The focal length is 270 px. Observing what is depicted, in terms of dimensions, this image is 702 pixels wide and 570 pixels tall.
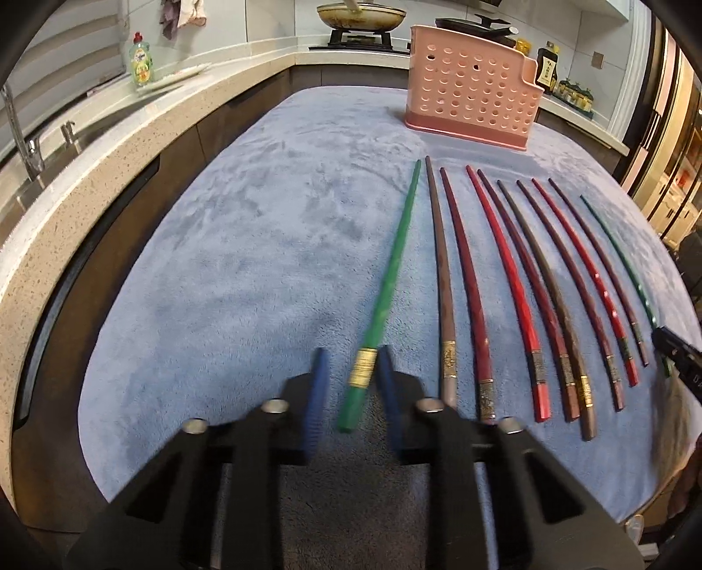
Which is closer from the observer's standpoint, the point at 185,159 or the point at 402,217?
the point at 402,217

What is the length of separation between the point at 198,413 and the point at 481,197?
0.25m

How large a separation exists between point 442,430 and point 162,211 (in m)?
0.34

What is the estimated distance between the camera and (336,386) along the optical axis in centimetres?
11.8

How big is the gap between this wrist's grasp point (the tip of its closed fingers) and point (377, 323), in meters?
0.02

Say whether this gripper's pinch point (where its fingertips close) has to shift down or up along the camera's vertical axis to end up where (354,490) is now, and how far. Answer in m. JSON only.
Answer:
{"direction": "down", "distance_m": 0.051}

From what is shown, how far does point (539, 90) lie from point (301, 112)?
0.34 meters

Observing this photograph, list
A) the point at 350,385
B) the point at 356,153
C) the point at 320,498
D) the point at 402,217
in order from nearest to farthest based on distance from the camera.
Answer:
the point at 320,498 < the point at 350,385 < the point at 402,217 < the point at 356,153

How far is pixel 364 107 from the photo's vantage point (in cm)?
35.3

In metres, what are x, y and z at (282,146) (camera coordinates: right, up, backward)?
(-0.075, 0.149, -0.259)

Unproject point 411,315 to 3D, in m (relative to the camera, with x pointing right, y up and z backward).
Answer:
(0.032, -0.016, -0.141)

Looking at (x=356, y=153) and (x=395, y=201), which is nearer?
(x=395, y=201)

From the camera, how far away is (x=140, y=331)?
128 mm

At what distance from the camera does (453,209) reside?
0.639 ft

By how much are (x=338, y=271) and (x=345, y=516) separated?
12.9cm

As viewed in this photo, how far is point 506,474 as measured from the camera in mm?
48

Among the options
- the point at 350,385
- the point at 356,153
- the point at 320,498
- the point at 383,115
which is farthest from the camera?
the point at 383,115

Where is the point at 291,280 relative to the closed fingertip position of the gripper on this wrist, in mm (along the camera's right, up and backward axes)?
(-34, 37, -22)

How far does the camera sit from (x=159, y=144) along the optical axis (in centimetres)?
20.6

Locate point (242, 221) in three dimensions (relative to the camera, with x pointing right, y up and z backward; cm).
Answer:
(-8.0, 4.6, -18.3)

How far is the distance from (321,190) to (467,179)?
138mm

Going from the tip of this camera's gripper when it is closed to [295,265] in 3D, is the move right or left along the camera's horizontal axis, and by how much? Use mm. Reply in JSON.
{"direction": "left", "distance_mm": 33}

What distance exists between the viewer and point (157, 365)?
117 mm

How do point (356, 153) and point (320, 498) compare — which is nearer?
point (320, 498)

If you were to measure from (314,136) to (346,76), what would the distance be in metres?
0.55

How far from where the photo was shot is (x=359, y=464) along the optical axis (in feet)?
0.32

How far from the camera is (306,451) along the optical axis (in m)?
0.06
